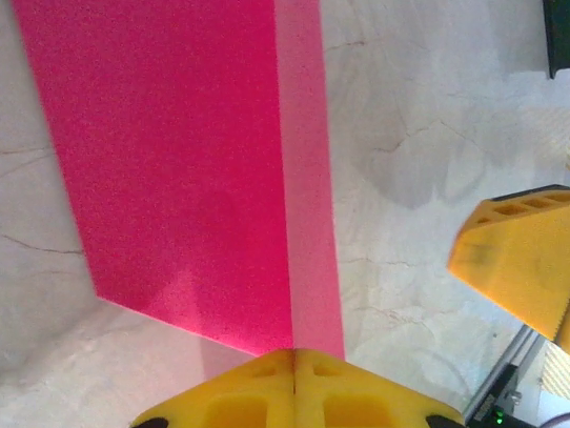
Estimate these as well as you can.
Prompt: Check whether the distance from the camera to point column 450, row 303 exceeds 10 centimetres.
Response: yep

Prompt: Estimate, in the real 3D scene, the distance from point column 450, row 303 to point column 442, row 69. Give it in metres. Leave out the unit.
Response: 0.159

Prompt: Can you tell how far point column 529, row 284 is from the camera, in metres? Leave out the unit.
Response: 0.148

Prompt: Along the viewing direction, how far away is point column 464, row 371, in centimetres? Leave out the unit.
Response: 33.6

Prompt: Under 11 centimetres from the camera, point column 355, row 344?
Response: nope

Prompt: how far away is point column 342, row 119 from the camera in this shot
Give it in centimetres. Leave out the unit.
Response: 16.4

